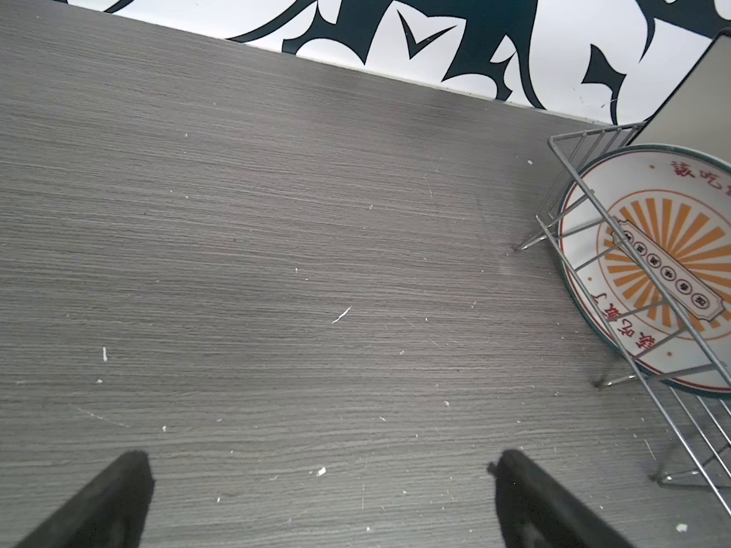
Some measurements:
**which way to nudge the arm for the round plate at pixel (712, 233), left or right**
right

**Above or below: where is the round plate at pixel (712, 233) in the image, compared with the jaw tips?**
above

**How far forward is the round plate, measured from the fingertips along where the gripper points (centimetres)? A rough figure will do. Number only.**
18

